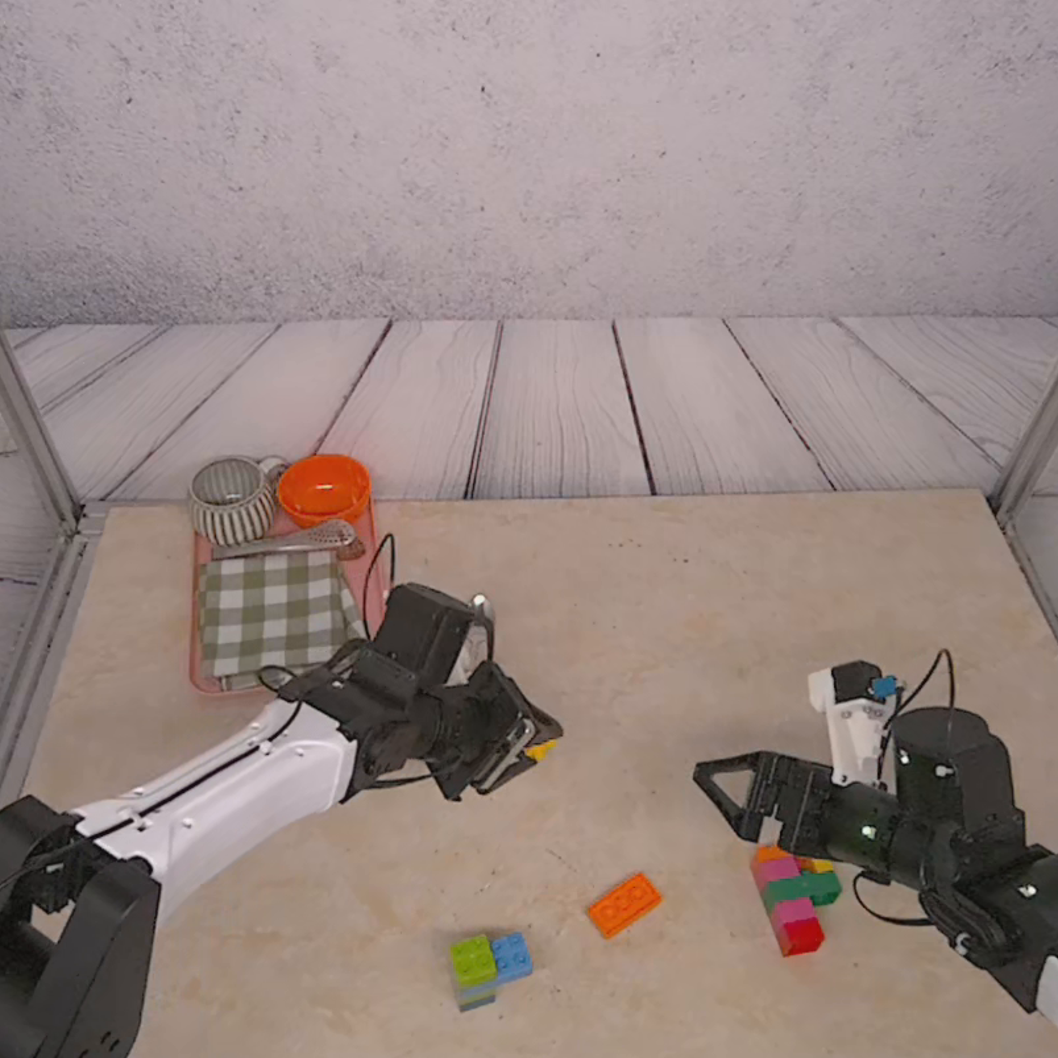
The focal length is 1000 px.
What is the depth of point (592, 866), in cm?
93.1
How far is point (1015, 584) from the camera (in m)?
1.168
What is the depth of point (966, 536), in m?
1.219
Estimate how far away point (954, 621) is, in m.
1.122
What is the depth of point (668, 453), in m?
1.225
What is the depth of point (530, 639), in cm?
110.9
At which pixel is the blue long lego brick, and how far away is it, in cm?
(513, 953), 82.5 cm
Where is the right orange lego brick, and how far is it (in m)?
(623, 907), 0.902 m
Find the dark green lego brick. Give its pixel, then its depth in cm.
(809, 884), 89.1 cm
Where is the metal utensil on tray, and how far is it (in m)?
(336, 539), 1.139 m
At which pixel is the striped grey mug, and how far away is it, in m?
(227, 494), 1.227 m
